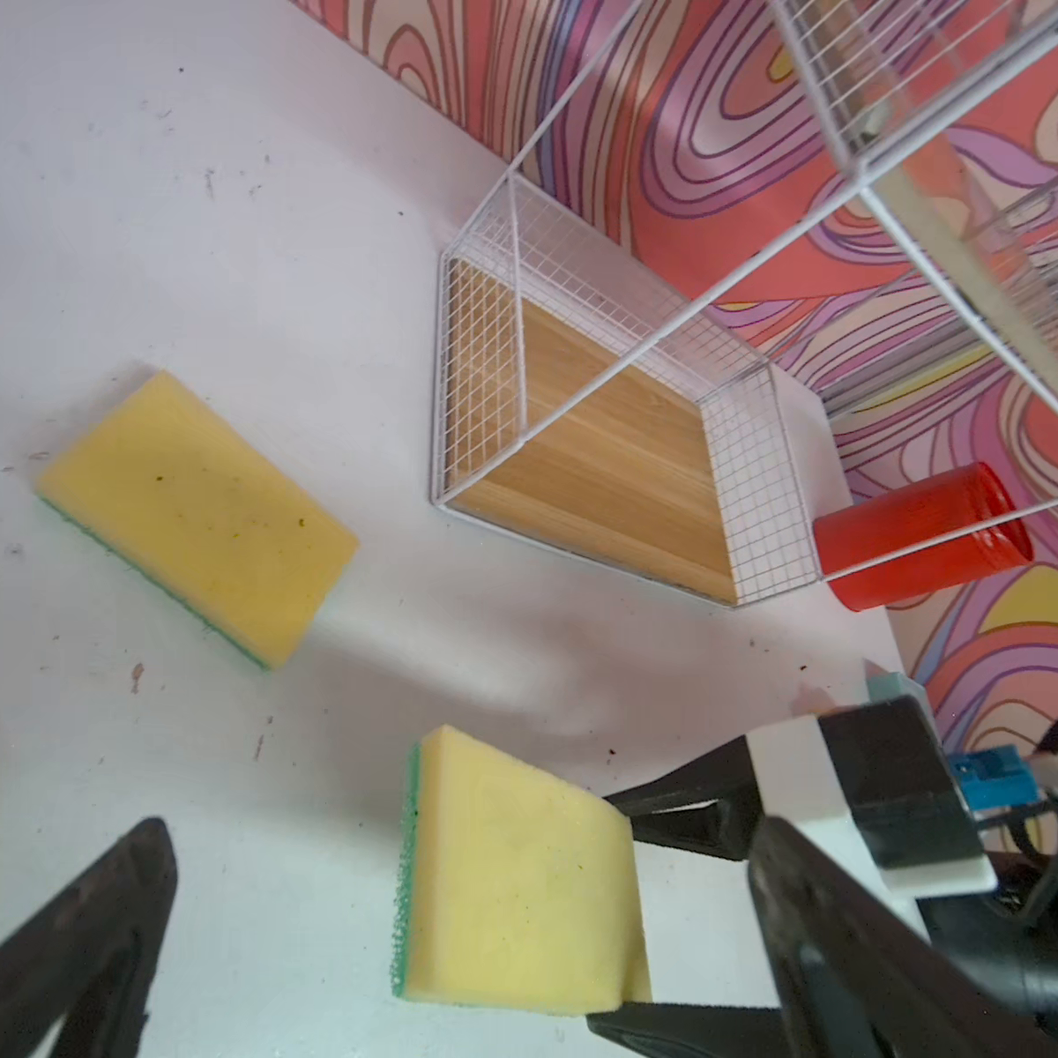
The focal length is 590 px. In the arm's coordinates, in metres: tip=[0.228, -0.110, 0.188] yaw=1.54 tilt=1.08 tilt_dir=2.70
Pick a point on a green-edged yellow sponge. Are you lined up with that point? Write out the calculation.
Green-edged yellow sponge: at (164, 482)
Spot straight below the gripper: (177, 851)
Offset right in the picture ≈ -0.036 m
Offset up in the picture ≈ 0.127 m
Picture right, in the arm's axes = (cos(yaw), sin(yaw)) = (cos(1.54), sin(1.54)) = (0.031, 1.000)
Picture up, in the arm's axes = (-sin(yaw), cos(yaw)) = (-1.000, 0.031)
Move = offset right × picture right + offset up × picture up = -0.036 × (0.031, 1.000) + 0.127 × (-1.000, 0.031) = (-0.128, -0.032) m
Goal = tip + move = (0.228, -0.110) + (-0.128, -0.032) = (0.100, -0.142) m
Distance to move = √((-0.128)² + (-0.032)²) = 0.132 m
Lined up (within 0.02 m)? 0.132 ≥ 0.02, so no
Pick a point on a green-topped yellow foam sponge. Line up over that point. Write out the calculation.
Green-topped yellow foam sponge: at (517, 887)
Spot straight below the gripper: (177, 851)
Offset right in the picture ≈ 0.082 m
Offset up in the picture ≈ -0.010 m
Picture right, in the arm's axes = (cos(yaw), sin(yaw)) = (cos(1.54), sin(1.54)) = (0.031, 1.000)
Picture up, in the arm's axes = (-sin(yaw), cos(yaw)) = (-1.000, 0.031)
Move = offset right × picture right + offset up × picture up = 0.082 × (0.031, 1.000) + (-0.010) × (-1.000, 0.031) = (0.013, 0.082) m
Goal = tip + move = (0.228, -0.110) + (0.013, 0.082) = (0.241, -0.028) m
Distance to move = √(0.013² + 0.082²) = 0.083 m
Lined up before moving (within 0.02 m)? 0.083 ≥ 0.02, so no
